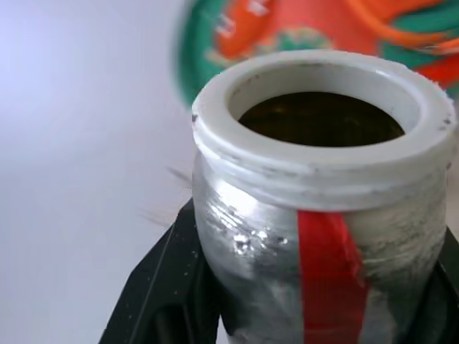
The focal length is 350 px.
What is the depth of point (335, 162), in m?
0.05
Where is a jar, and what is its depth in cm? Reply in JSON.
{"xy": [324, 225], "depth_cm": 5.3}
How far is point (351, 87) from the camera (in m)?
0.07
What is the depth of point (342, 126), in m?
0.07
